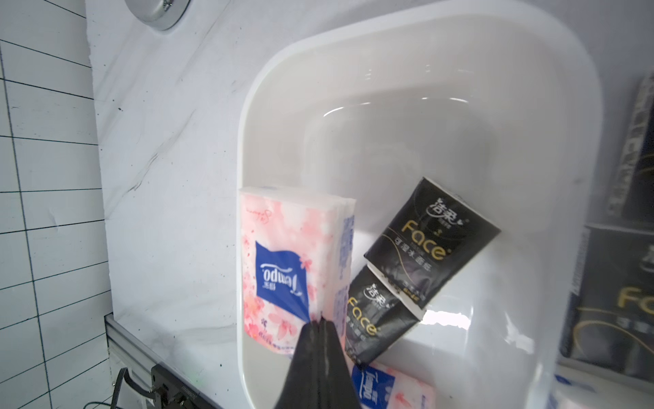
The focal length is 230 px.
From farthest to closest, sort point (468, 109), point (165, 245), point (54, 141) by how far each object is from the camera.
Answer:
point (54, 141), point (165, 245), point (468, 109)

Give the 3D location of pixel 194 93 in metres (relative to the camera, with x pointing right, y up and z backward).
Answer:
(-0.145, 0.122, -0.268)

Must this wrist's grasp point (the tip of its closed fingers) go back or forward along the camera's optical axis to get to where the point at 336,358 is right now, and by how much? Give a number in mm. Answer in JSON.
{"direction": "back", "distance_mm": 22}

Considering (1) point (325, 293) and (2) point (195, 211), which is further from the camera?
(2) point (195, 211)

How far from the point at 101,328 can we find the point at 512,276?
2.285 feet

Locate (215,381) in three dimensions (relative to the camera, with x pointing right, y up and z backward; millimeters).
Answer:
(-138, -220, -307)

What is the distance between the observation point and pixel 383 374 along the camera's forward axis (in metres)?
0.166

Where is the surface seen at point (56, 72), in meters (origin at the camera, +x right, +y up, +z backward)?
(-0.435, 0.205, -0.378)

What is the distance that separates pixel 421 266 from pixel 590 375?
9.5cm

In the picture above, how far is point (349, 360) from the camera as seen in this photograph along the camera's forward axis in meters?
0.171

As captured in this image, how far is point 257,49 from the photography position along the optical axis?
8.50 inches

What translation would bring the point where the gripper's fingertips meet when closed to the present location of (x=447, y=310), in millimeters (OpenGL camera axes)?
(86, -15, -59)

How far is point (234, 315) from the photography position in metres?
0.270

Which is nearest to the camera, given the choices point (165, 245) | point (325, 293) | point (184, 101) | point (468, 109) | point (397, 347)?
point (325, 293)

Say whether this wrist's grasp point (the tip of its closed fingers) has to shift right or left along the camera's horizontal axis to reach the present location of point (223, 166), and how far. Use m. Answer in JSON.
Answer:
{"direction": "left", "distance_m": 0.107}

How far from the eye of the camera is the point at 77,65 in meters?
0.396

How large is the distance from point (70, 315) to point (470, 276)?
0.660 m

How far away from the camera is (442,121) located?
0.144 m

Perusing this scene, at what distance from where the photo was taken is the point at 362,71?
5.36 inches

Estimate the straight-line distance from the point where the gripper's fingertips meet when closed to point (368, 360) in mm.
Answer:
91

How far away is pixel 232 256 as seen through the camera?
0.261 metres

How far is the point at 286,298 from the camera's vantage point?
90 millimetres

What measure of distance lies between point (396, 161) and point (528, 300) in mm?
108

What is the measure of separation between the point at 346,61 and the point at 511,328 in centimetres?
17.6

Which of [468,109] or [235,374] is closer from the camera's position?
[468,109]

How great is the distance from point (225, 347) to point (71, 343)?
1.325 ft

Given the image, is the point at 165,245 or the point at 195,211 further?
the point at 165,245
